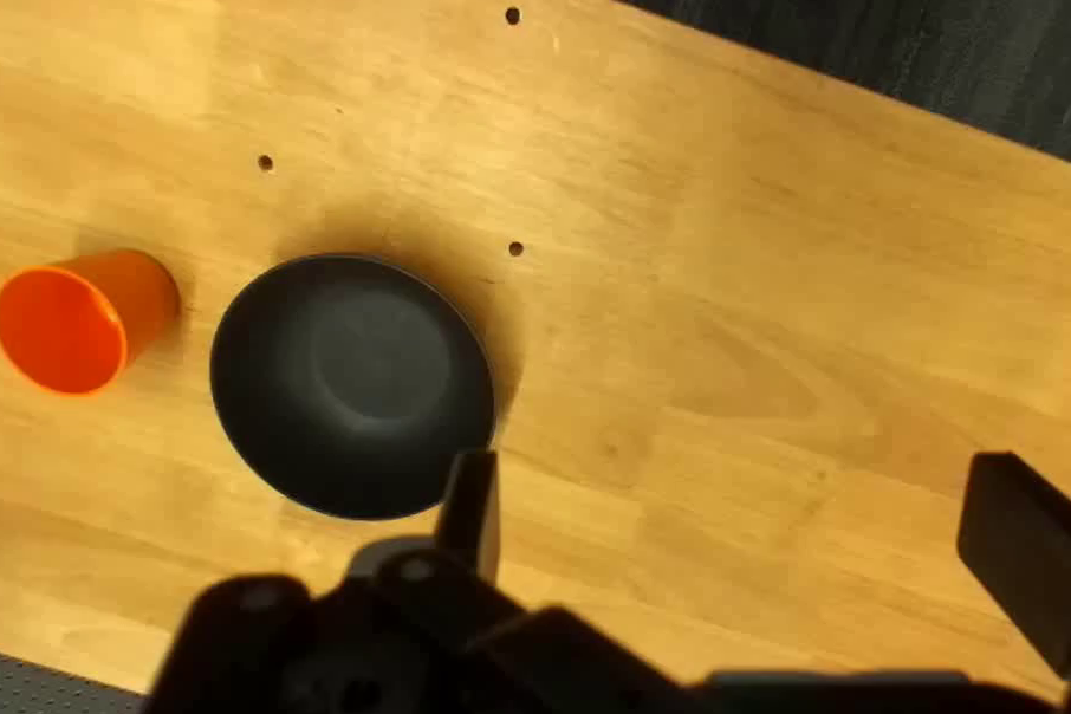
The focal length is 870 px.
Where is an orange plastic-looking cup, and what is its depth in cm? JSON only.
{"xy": [95, 336], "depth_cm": 54.1}
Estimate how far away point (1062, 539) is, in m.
0.129
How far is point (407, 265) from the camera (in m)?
0.544
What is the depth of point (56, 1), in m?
0.501
